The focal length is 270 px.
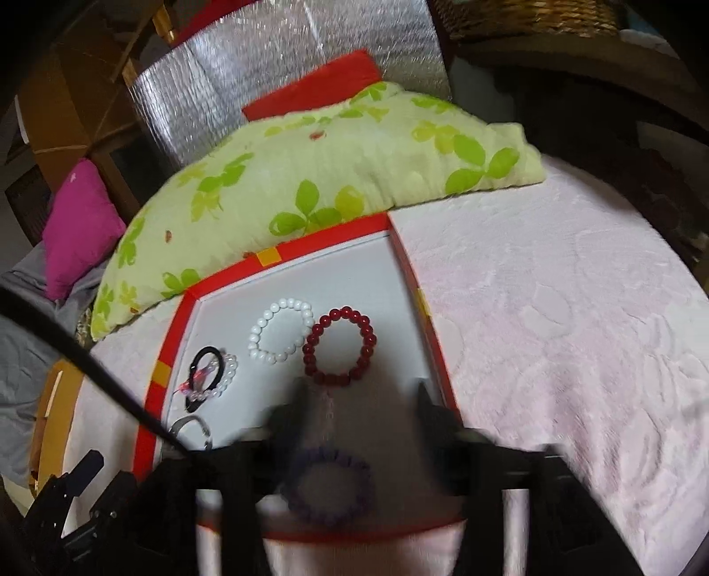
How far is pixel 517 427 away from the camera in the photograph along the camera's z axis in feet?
0.452

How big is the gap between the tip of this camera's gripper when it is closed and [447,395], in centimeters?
5.5

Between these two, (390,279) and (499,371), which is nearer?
(499,371)

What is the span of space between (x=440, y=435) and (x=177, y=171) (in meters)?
1.121

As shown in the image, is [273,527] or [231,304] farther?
[231,304]

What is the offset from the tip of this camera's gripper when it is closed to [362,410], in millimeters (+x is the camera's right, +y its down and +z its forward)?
(1, 28, 41)

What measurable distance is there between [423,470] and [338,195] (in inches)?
11.23

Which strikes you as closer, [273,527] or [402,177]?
[273,527]

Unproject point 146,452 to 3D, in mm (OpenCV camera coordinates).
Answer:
(-200, 132, 171)

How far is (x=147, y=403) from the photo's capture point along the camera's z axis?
0.198m

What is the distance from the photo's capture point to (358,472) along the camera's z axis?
14.3 cm

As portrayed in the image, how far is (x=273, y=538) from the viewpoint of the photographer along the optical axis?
0.361 feet

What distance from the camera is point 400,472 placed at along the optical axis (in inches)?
5.45

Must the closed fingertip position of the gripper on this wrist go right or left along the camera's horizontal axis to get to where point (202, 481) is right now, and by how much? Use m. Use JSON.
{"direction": "left", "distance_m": 0.049}

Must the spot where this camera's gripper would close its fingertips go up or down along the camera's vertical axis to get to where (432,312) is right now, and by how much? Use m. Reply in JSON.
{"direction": "up", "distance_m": 0.036}

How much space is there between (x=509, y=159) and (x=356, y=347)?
29.2cm

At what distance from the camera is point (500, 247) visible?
236 mm

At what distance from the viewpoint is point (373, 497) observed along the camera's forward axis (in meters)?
0.132

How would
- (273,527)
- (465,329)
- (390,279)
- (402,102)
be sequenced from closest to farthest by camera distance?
(273,527) → (465,329) → (390,279) → (402,102)

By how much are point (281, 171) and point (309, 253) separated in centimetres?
11.2

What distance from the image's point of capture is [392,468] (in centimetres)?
14.1

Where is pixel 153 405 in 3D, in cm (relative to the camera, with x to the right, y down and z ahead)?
(-20.6, 9.4, 20.3)

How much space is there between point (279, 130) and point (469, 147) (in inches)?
14.40

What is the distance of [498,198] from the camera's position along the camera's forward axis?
29.0 centimetres

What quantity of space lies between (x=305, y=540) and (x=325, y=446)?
2.56 inches

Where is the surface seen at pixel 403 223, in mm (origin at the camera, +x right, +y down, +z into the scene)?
(51, -102, 301)

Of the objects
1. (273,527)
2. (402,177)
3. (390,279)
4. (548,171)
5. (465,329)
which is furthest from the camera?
(548,171)
